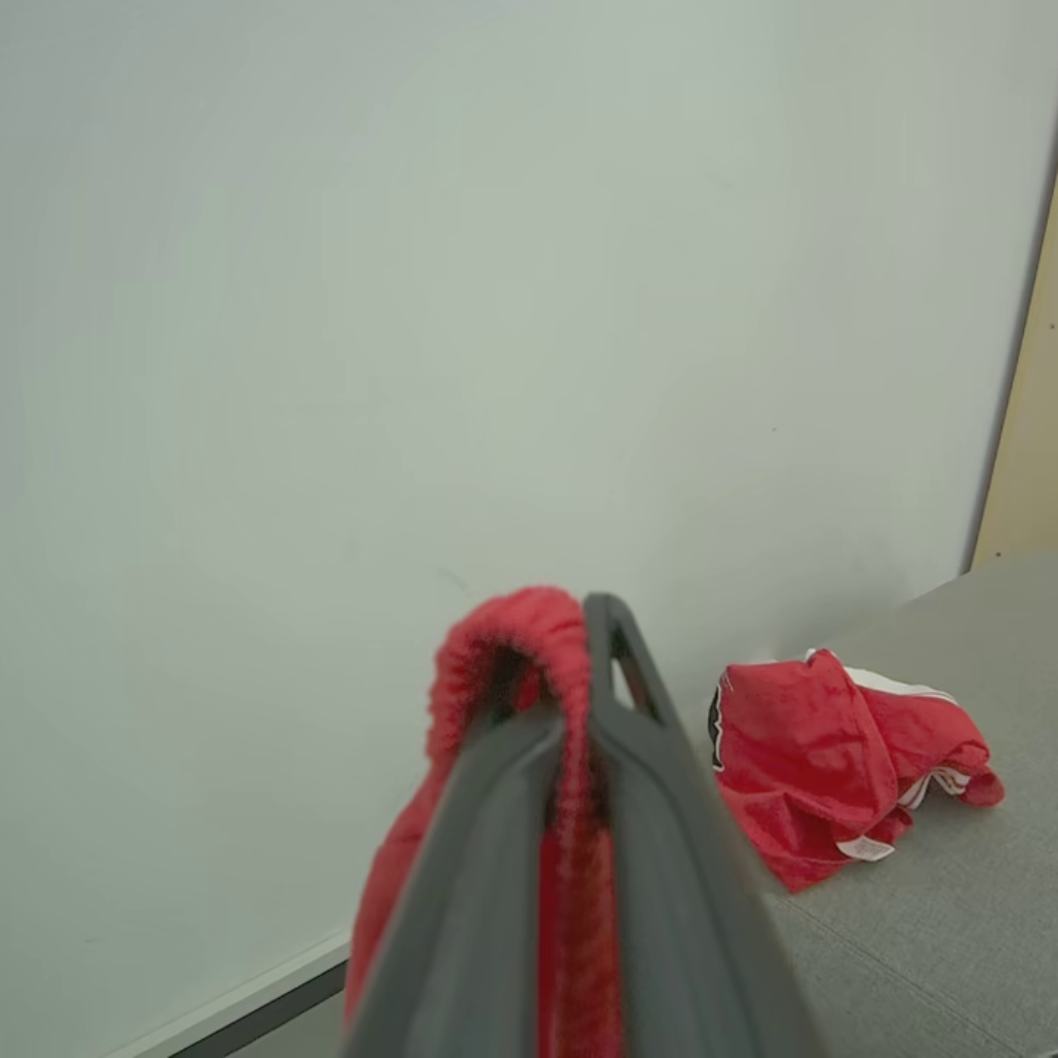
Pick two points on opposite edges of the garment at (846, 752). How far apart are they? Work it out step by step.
Physical span ≈ 14.1 cm
Edge pixels: (803, 661), (892, 849)
Span in pixels = √((892 − 803)² + (849 − 661)²) = 208 px
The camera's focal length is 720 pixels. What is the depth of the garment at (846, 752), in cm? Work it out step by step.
Distance from the camera = focal length × physical span ÷ span in pixels = 720 × 14.1 ÷ 208 = 48.8 cm
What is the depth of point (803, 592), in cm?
118.4
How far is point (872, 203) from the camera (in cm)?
103.0
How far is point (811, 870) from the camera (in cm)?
48.1
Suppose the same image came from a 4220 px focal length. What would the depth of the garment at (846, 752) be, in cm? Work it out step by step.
Distance from the camera = focal length × physical span ÷ span in pixels = 4220 × 14.1 ÷ 208 = 286.1 cm
